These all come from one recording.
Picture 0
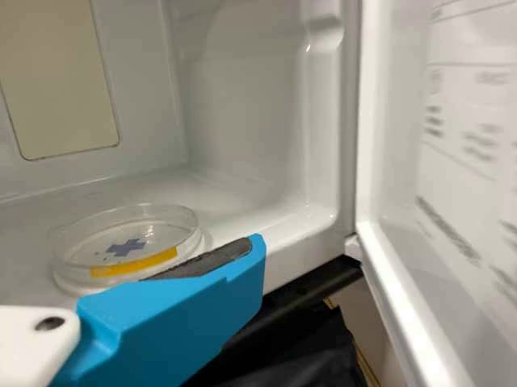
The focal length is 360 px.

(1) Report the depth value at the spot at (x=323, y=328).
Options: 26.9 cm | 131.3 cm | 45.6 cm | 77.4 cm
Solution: 26.9 cm
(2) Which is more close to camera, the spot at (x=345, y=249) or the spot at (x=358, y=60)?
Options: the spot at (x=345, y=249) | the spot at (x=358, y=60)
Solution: the spot at (x=358, y=60)
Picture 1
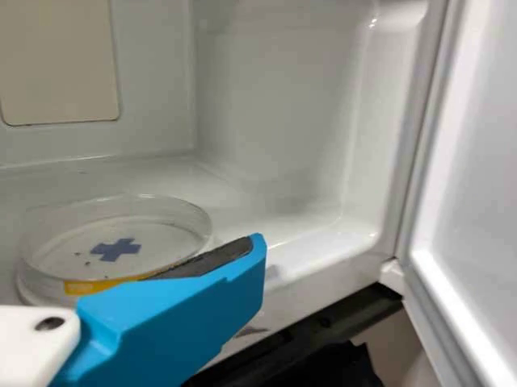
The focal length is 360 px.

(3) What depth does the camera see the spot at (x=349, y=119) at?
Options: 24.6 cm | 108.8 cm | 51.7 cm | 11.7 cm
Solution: 24.6 cm
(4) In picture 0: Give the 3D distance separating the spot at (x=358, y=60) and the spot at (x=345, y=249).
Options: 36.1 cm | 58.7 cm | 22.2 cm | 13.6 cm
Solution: 13.6 cm
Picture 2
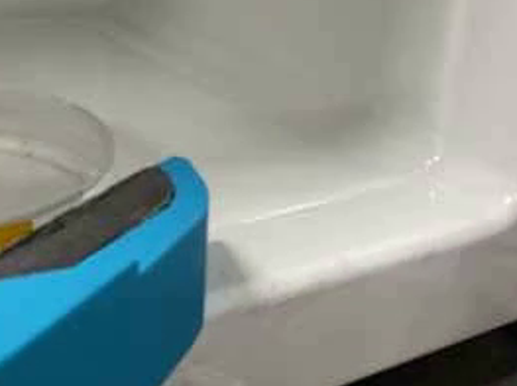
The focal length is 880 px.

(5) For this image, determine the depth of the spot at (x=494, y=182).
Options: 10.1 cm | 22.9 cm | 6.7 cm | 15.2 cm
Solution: 22.9 cm
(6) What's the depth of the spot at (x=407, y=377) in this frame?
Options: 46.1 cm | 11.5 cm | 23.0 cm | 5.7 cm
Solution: 23.0 cm
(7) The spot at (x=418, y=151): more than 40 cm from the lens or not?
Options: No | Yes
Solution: No
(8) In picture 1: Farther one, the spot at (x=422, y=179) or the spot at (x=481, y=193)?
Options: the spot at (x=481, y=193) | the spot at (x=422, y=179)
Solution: the spot at (x=422, y=179)
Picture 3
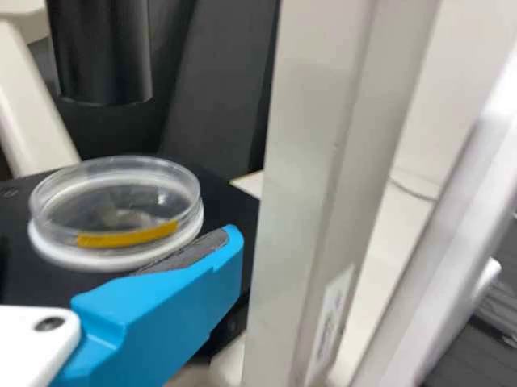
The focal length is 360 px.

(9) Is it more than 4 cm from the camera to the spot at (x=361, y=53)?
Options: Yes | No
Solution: Yes
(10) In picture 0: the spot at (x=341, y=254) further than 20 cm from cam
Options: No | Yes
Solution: Yes
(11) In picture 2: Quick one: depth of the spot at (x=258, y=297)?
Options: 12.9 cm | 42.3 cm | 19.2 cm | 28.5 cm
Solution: 19.2 cm
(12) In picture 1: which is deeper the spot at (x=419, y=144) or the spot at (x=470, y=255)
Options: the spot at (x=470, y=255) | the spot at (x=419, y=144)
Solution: the spot at (x=419, y=144)
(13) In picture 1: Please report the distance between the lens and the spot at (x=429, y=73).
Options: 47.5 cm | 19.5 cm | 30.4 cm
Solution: 19.5 cm
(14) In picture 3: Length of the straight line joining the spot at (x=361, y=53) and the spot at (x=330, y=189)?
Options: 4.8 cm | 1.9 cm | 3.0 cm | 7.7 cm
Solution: 3.0 cm
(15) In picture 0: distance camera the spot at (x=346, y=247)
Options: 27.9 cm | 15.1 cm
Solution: 27.9 cm
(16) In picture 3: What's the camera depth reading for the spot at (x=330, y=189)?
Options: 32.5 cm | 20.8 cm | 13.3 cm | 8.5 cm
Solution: 8.5 cm
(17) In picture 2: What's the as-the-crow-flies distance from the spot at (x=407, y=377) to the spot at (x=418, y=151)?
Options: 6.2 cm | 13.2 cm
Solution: 6.2 cm
